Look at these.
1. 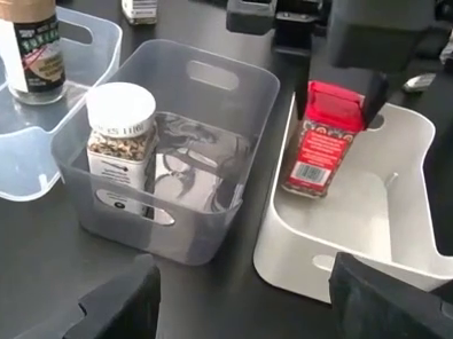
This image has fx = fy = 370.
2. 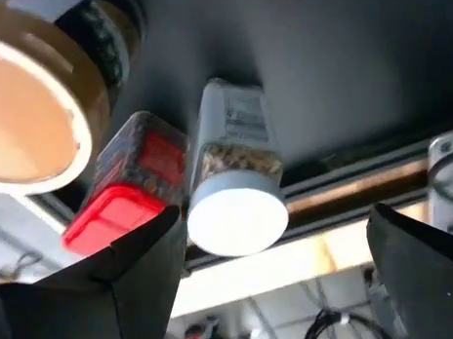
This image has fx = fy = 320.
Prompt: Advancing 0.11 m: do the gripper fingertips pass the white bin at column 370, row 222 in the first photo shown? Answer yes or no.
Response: No.

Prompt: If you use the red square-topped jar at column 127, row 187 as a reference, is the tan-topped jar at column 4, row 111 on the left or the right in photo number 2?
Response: left

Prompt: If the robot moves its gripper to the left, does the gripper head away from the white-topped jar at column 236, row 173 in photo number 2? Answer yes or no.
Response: No.

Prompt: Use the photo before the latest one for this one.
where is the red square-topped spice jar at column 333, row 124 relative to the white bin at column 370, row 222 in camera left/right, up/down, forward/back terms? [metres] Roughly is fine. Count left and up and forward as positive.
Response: [+0.07, +0.08, -0.09]

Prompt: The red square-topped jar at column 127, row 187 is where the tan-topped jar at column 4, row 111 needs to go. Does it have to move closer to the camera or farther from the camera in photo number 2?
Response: farther

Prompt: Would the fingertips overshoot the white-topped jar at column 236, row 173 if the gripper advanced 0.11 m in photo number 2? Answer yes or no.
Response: Yes.

